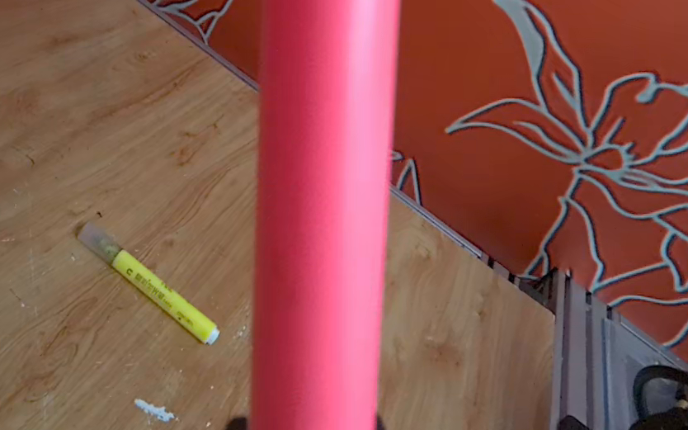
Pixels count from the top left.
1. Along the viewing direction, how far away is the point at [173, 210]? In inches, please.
The distance between the lens and the point at [173, 210] is 19.9 inches.
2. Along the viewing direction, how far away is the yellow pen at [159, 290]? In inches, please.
The distance between the lens and the yellow pen at [159, 290] is 17.1 inches.
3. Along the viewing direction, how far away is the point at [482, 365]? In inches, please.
The distance between the lens and the point at [482, 365] is 22.8 inches.
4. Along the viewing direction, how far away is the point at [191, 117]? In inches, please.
The distance between the lens and the point at [191, 117] is 23.5 inches.
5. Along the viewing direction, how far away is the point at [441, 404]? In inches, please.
The distance between the lens and the point at [441, 404] is 20.6 inches.
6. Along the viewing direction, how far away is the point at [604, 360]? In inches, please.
The distance between the lens and the point at [604, 360] is 27.1 inches.
